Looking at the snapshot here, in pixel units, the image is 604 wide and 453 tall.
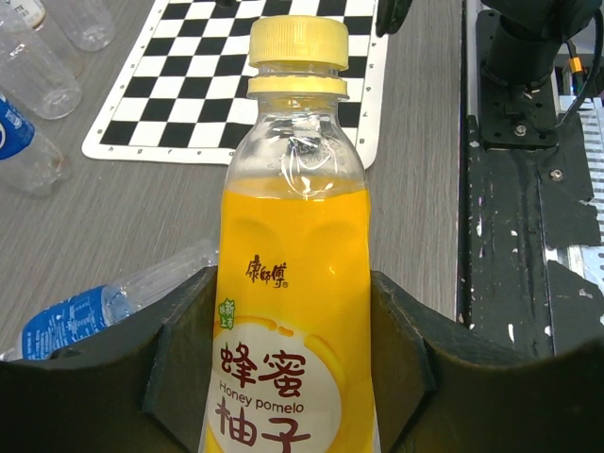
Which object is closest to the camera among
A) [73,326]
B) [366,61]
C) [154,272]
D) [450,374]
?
[450,374]

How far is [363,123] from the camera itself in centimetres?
43.8

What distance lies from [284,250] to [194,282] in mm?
33

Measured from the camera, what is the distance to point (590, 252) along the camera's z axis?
34.3 centimetres

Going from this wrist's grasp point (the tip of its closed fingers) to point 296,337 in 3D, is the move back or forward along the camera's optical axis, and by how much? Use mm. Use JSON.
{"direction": "back", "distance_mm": 33}

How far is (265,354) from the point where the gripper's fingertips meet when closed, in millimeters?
37

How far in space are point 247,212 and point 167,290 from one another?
275mm

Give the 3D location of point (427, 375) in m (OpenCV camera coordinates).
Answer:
(0.023, 0.028, 0.076)

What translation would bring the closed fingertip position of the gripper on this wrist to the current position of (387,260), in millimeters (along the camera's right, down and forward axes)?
(81, 11, 215)

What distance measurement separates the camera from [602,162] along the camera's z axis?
380 millimetres

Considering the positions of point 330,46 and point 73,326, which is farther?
point 73,326

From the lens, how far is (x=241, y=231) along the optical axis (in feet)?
0.39

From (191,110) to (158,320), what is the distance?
428 millimetres

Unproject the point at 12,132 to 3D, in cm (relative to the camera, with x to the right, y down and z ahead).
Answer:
(-27.4, -8.9, 37.8)

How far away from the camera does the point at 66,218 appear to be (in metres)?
0.43

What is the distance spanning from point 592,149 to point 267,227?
402mm

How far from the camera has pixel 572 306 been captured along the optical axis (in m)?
0.32

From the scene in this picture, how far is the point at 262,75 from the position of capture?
4.49 inches

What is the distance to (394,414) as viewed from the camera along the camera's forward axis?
0.329 feet

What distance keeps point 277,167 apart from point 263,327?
0.05m

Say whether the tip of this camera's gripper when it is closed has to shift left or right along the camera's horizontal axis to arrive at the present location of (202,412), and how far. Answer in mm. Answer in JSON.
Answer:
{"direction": "left", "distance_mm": 25}

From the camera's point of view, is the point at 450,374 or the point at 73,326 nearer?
the point at 450,374

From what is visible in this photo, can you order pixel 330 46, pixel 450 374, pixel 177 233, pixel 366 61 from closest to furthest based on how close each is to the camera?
pixel 450 374
pixel 330 46
pixel 177 233
pixel 366 61

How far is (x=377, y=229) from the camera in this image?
1.243 feet

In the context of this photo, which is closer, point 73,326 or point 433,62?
point 73,326

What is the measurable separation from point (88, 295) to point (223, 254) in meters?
0.25

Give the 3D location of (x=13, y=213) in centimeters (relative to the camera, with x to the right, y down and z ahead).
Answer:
(-31.9, -1.4, 44.2)
